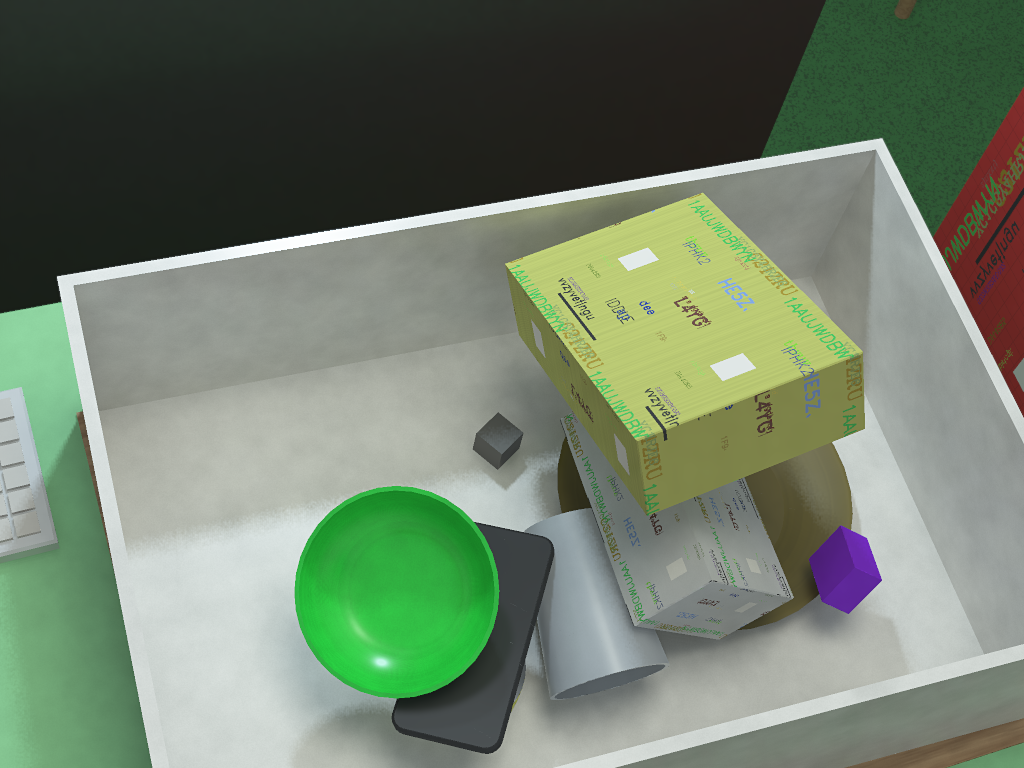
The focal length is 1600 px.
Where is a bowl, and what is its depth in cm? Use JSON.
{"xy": [396, 592], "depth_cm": 105.1}
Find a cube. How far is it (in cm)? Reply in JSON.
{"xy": [497, 440], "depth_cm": 118.2}
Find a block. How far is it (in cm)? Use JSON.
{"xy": [844, 569], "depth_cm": 111.6}
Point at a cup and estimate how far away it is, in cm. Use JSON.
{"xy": [588, 615], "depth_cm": 105.8}
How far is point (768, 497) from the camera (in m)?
1.211
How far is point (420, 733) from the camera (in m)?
1.017
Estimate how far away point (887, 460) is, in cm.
124.6
